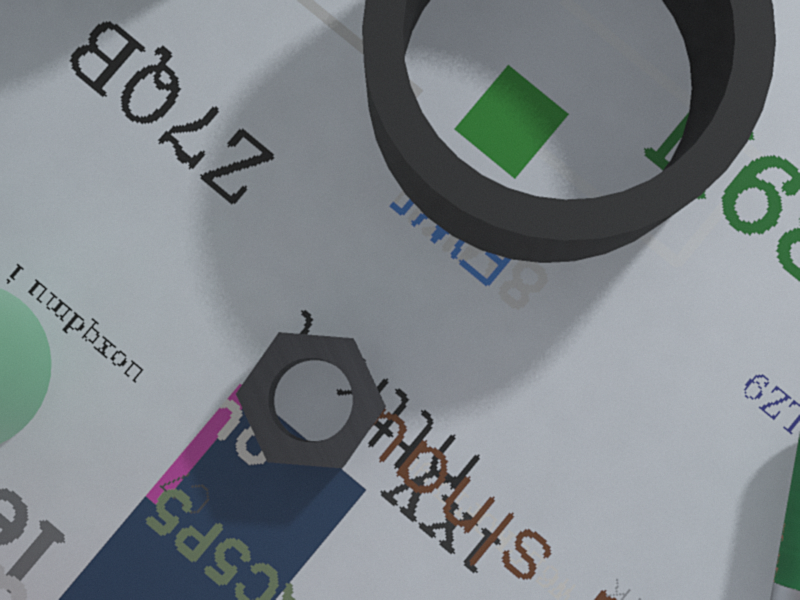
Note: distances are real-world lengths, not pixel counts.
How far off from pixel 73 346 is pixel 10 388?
37 mm

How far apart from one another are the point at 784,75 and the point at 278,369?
153 mm

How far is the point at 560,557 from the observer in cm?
35.6

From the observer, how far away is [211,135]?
0.365 m

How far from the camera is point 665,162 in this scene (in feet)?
1.196

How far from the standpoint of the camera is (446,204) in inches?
12.68

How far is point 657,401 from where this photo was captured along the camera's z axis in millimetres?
359

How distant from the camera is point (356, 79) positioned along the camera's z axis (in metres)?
0.366

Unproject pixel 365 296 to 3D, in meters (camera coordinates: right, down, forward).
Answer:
(-0.009, -0.001, 0.362)

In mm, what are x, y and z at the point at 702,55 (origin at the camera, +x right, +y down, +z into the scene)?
(76, -62, 351)

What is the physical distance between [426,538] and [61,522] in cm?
9.4

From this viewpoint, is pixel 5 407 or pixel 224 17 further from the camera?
pixel 224 17

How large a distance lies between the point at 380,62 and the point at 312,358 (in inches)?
3.02

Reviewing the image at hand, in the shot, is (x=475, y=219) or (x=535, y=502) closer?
(x=475, y=219)

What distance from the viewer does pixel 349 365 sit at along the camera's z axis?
13.51 inches

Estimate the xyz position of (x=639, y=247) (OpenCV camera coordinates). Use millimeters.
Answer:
(62, -14, 363)

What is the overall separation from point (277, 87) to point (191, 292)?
0.192ft

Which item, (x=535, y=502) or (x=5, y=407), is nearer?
(x=5, y=407)

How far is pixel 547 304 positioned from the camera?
36.1cm

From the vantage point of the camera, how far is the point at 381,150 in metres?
0.360
